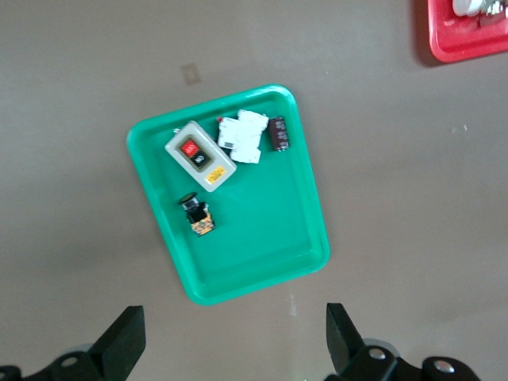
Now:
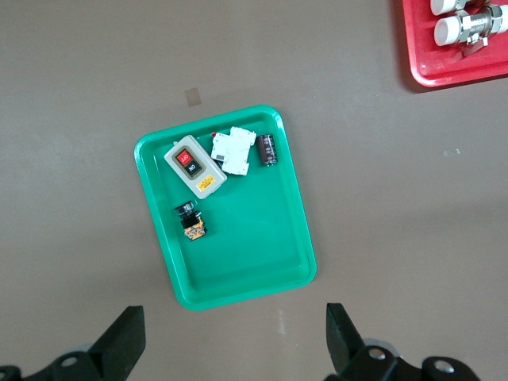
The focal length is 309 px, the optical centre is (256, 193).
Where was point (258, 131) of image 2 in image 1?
[268, 113]
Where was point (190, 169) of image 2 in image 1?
[196, 161]
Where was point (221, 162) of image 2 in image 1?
[229, 150]
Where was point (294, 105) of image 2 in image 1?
[305, 83]
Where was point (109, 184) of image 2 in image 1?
[98, 179]
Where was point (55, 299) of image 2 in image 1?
[48, 307]
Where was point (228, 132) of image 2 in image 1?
[235, 116]
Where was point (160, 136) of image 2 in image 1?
[157, 122]
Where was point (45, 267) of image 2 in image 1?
[32, 275]
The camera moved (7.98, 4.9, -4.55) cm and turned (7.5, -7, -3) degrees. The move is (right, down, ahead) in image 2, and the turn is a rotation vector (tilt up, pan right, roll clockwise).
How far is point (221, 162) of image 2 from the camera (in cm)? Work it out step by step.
Same point in image 1: (229, 150)
Lens distortion: small
Without the rotation = (229, 150) rotated by (-7.5, 7, 3) degrees = (268, 190)
Parallax in x = 268 - 221 = 47 px
Pixels from centre = 268 - 256 = 12 px
Depth = (focal length * move right - pixels from centre * move ahead) / parallax = (309 * 7.98 - 12 * (-4.55)) / 47 = (2465.82 - (-54.6)) / 47 = 2520.42 / 47 = 53.6 cm
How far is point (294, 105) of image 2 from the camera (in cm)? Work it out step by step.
Same point in image 1: (305, 83)
Lens distortion: small
Without the rotation = (305, 83) rotated by (-7.5, 7, 3) degrees = (347, 128)
Parallax in x = 347 - 294 = 53 px
Pixels from centre = 347 - 256 = 91 px
Depth = (focal length * move right - pixels from centre * move ahead) / parallax = (309 * 7.98 - 91 * (-4.55)) / 53 = (2465.82 - (-414.05)) / 53 = 2879.87 / 53 = 54.3 cm
